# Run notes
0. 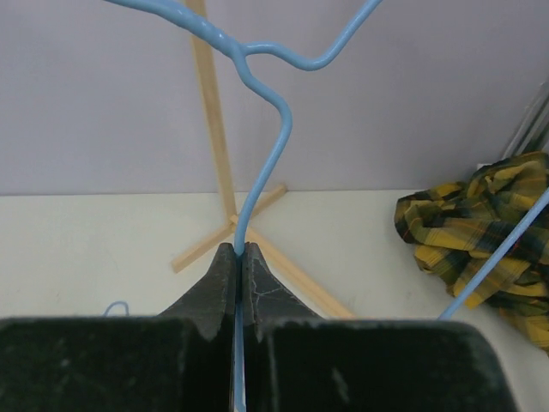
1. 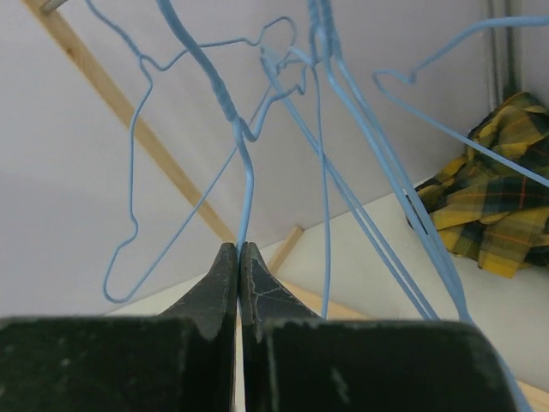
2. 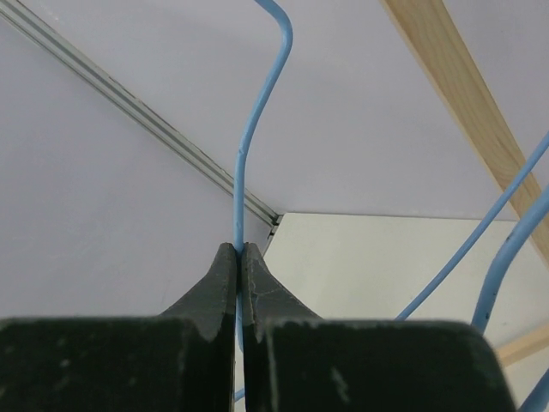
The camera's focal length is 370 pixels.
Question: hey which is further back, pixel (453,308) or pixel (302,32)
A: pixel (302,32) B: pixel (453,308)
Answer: B

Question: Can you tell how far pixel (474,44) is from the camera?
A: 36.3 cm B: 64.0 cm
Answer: A

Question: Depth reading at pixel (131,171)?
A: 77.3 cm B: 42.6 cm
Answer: A

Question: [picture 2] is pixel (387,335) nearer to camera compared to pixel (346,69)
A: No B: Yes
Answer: B

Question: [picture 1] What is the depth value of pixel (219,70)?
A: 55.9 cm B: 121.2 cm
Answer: A

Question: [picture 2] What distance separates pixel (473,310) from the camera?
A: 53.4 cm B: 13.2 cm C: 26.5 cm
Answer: A

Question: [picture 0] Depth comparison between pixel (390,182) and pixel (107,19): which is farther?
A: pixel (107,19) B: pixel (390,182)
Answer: B

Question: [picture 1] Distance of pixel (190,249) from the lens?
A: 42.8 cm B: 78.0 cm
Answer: B

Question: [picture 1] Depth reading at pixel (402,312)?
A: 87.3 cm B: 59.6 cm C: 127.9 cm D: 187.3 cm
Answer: B

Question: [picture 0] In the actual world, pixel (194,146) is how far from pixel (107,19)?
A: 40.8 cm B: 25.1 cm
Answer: B

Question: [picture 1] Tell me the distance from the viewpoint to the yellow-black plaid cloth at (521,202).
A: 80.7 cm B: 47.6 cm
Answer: B

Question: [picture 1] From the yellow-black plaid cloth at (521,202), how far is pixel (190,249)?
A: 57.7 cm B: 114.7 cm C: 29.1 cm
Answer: A

